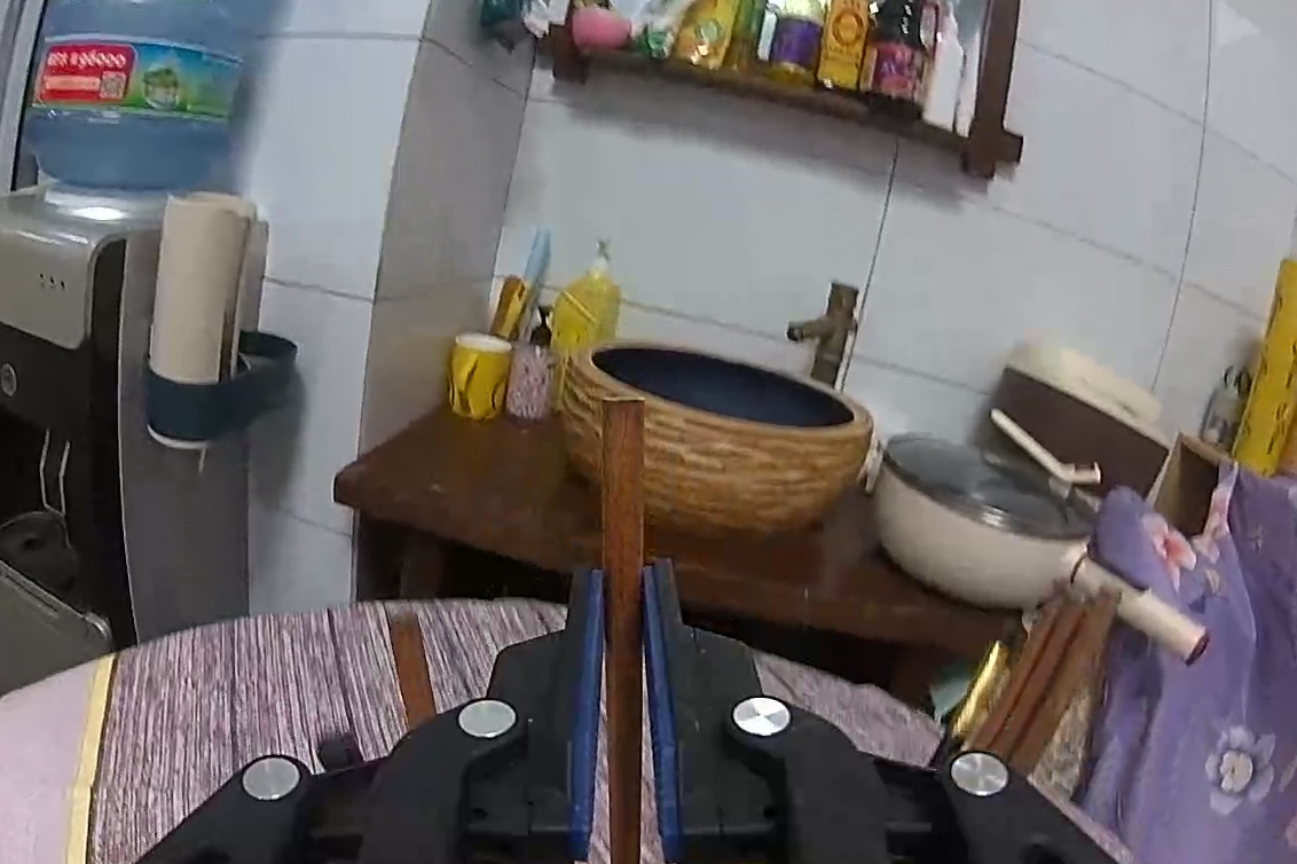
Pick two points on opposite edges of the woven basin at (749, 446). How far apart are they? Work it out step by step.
True size ~ 34.4 cm
Opposite edges: (560, 406), (852, 479)
Size in the image = sqrt((852 - 560)**2 + (479 - 406)**2) = 301 px
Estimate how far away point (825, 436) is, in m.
0.723
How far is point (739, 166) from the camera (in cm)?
104.3
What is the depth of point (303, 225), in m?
0.740
